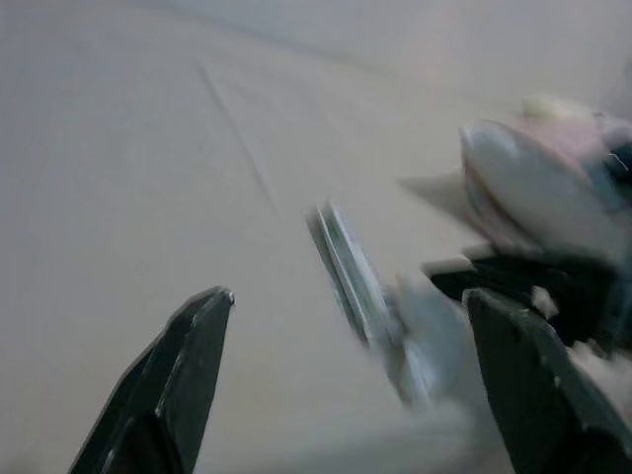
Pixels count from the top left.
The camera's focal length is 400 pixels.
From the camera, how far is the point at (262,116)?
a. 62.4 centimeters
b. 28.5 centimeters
a
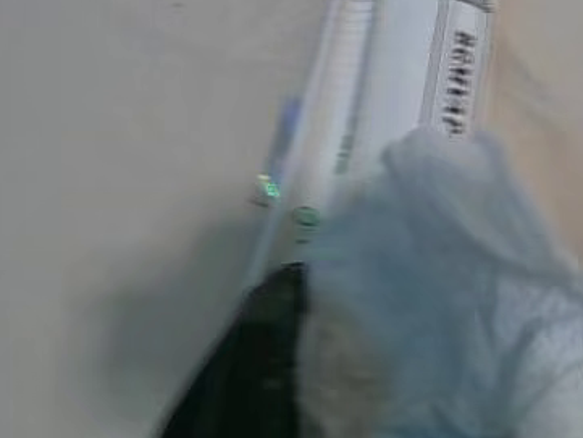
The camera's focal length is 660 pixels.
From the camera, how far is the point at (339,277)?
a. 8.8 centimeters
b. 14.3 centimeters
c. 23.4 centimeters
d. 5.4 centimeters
a
